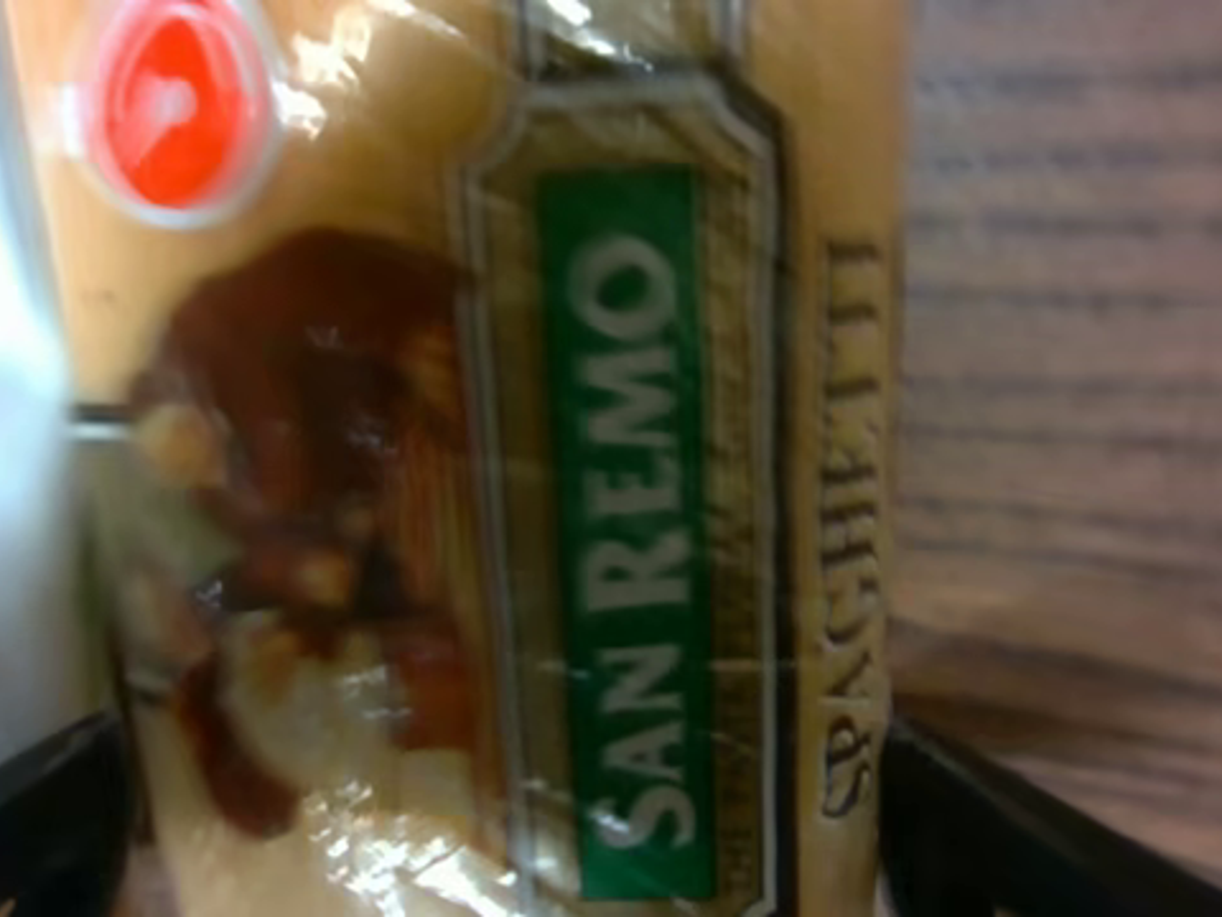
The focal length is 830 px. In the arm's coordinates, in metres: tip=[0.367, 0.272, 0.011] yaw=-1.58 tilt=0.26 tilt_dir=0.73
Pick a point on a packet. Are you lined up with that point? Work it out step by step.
Packet: pixel (469, 238)
Going straight down, the gripper lands at: (497, 758)
Offset right in the image ~ 0.001 m
Offset up in the image ~ 0.057 m
Image right, in the arm's axes = (cos(yaw), sin(yaw)) = (cos(-1.58), sin(-1.58)) = (-0.009, -1.000)
Image up, in the arm's axes = (-sin(yaw), cos(yaw)) = (1.000, -0.009)
Move = offset right * image right + offset up * image up = 0.001 * (-0.009, -1.000) + 0.057 * (1.000, -0.009) = (0.057, -0.002) m
New position = tip + move = (0.367, 0.272) + (0.057, -0.002) = (0.424, 0.270) m
Length of the move = sqrt(0.057**2 + (-0.002)**2) = 0.057 m
Lined up (within 0.02 m)? 0.057 >= 0.02, so no
